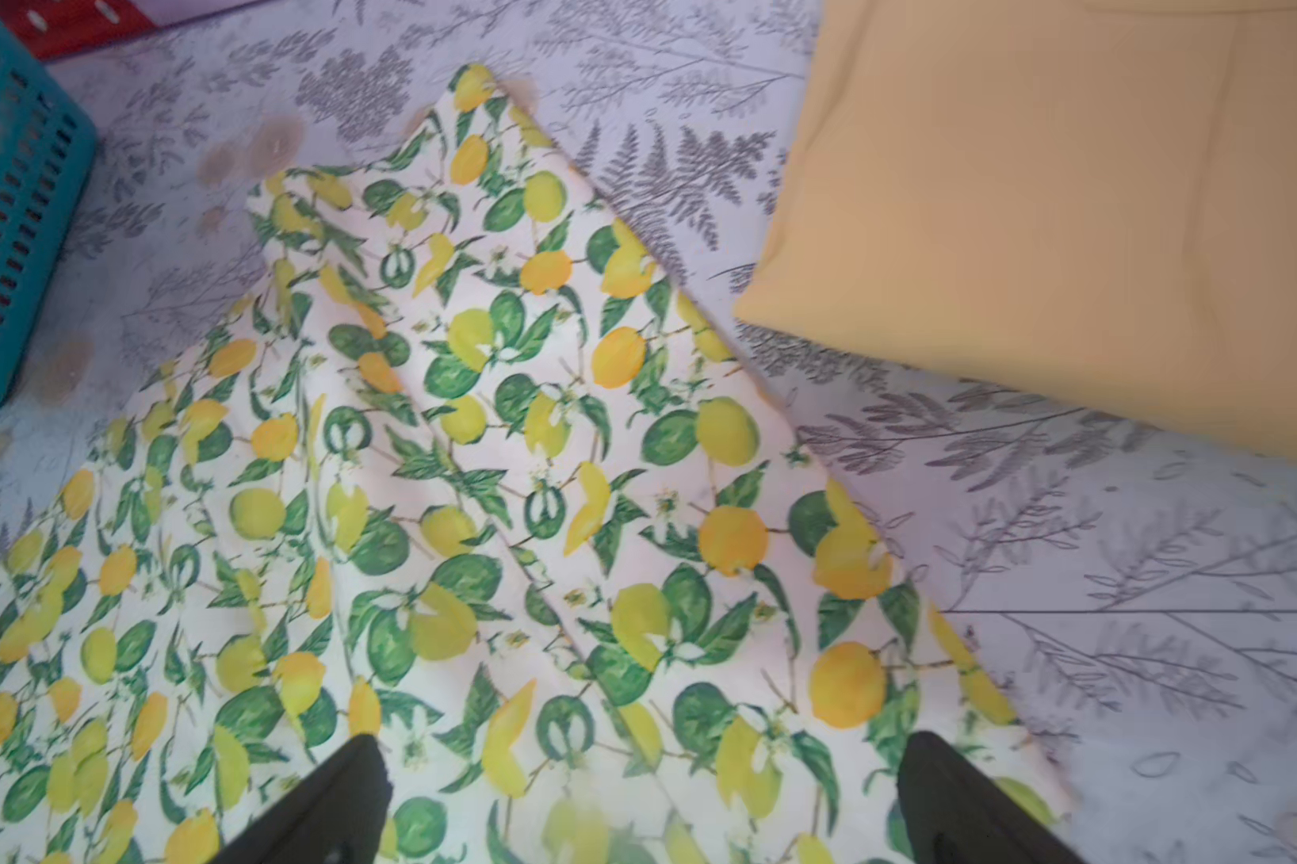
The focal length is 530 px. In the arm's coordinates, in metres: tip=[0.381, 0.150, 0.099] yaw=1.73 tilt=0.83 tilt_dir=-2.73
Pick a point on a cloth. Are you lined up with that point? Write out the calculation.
Cloth: at (454, 517)
Going straight down, the gripper lands at: (708, 716)
Error right in the image ≈ -0.097 m
Error up in the image ≈ 0.067 m
Image right, in the arm's axes = (cos(yaw), sin(yaw)) = (cos(1.73), sin(1.73)) = (-0.159, 0.987)
Image up, in the arm's axes = (-sin(yaw), cos(yaw)) = (-0.987, -0.159)
Move = error right × image right + error up × image up = -0.097 × (-0.159, 0.987) + 0.067 × (-0.987, -0.159) = (-0.051, -0.106) m
Goal = tip + move = (0.381, 0.150) + (-0.051, -0.106) = (0.330, 0.044) m
Length of the move = √((-0.051)² + (-0.106)²) = 0.118 m
Lined up (within 0.02 m)? 0.118 ≥ 0.02, so no
